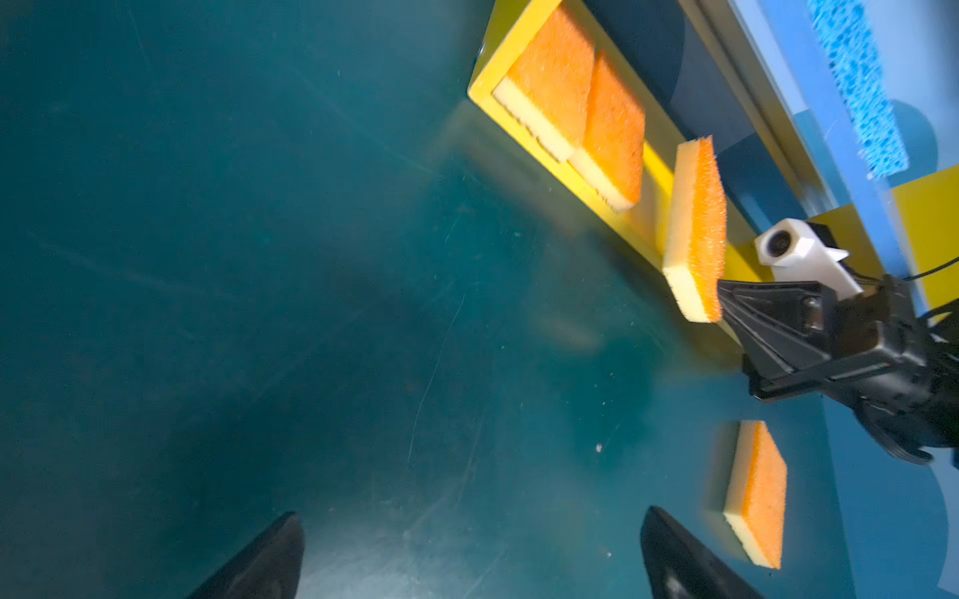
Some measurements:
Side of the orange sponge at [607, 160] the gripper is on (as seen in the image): left
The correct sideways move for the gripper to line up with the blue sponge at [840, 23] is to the right.
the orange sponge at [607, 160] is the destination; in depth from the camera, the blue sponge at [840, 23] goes farther
